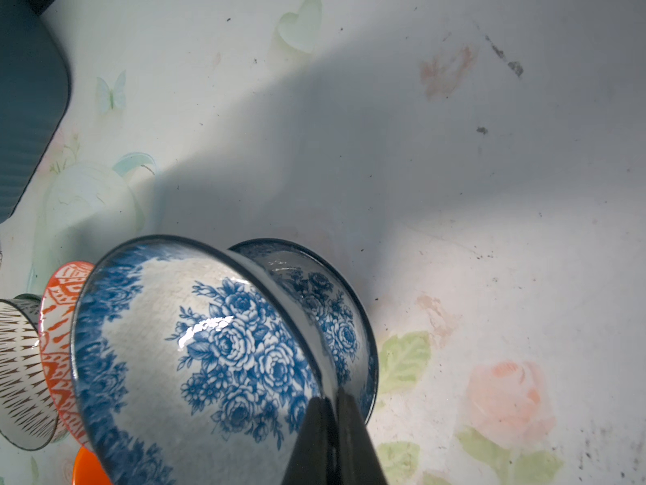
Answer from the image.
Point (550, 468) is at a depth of 15.1 centimeters.
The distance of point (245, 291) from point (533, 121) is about 17.6 centimeters.
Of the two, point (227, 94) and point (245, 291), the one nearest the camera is point (245, 291).
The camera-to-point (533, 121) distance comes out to 15.0 centimeters.
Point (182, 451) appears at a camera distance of 12.4 centimeters.
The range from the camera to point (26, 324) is 24.8 centimeters.
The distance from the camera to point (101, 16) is 27.1 centimeters.
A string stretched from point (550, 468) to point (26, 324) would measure 41.4 centimeters.
